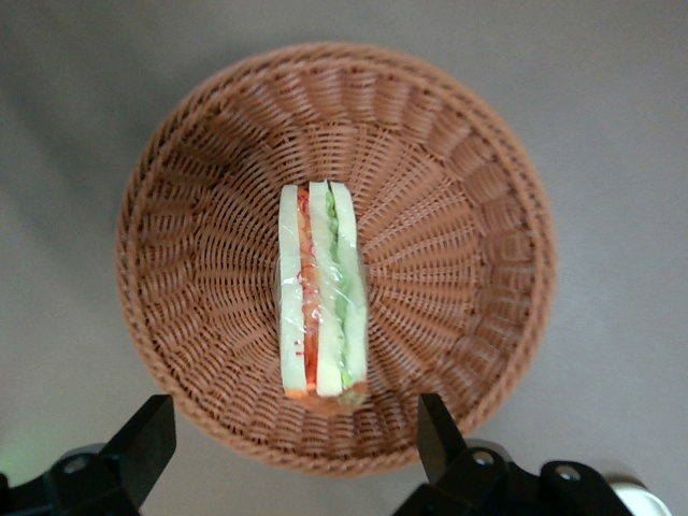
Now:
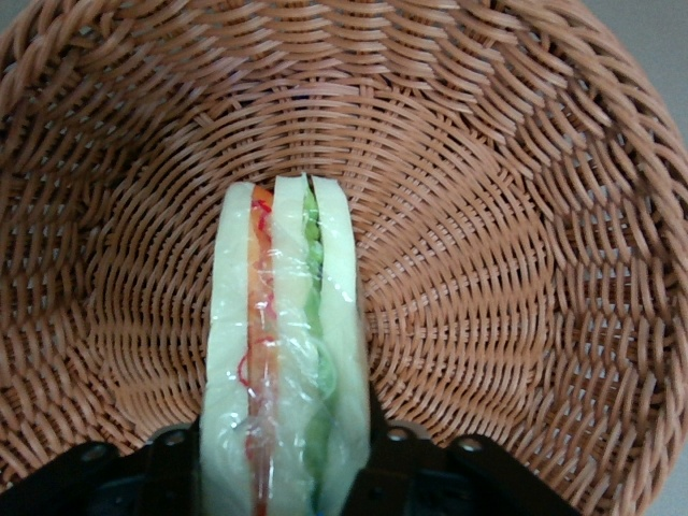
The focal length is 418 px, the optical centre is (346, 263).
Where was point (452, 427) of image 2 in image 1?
[416, 335]
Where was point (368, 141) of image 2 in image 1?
[363, 160]
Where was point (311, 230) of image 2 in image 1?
[330, 212]
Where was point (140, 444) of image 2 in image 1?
[224, 347]
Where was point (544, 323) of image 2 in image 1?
[474, 271]
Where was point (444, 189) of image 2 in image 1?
[409, 189]
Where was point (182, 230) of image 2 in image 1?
[253, 213]
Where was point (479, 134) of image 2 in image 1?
[431, 155]
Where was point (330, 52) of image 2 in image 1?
[341, 109]
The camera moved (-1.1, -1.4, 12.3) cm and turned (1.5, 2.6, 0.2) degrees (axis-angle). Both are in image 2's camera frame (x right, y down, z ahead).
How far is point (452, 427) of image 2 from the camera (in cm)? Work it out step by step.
In image 1: (416, 335)
Lens distortion: small
Without the rotation = (416, 335) rotated by (-1.5, -2.6, -0.2) degrees = (397, 346)
Shift in y = 346 − 427 = -81 px
Pixels from centre = 346 − 263 = 83 px
Depth = (focal length × move down − pixels from centre × move ahead) / shift = (418 × (-1.4) − 83 × 12.3) / (-81) = (-585.2 − 1020.9) / (-81) = -1606.1 / (-81) = 19.8 cm
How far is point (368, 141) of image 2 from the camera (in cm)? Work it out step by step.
In image 1: (363, 160)
Lens distortion: small
Without the rotation = (363, 160) rotated by (-1.5, -2.6, -0.2) degrees = (344, 172)
Shift in y = 172 − 141 = 31 px
Pixels from centre = 172 − 263 = -91 px
Depth = (focal length × move down − pixels from centre × move ahead) / shift = (418 × (-1.4) − (-91) × 12.3) / 31 = (-585.2 − (-1119.3)) / 31 = 534.1 / 31 = 17.2 cm
